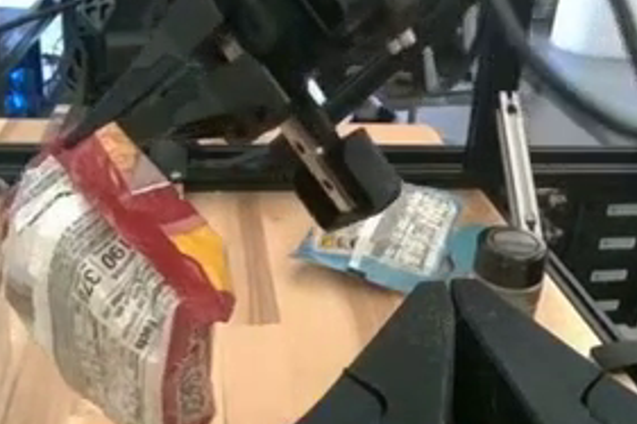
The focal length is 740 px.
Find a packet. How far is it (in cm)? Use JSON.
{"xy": [114, 298], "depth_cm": 25.1}
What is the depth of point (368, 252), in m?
0.572
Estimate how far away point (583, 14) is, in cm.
395.5
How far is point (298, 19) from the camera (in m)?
0.303
